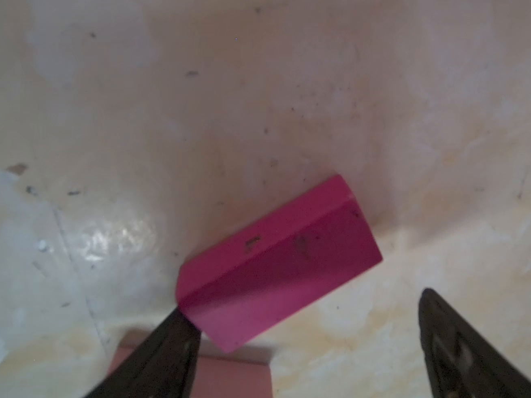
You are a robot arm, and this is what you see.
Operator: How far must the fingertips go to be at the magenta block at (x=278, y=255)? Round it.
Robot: 3 cm
